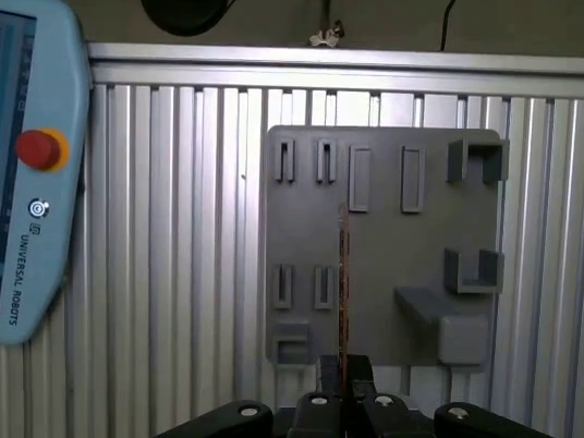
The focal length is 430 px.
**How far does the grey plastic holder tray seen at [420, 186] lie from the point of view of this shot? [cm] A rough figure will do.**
37

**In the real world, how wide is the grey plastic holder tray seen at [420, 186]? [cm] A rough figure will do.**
21

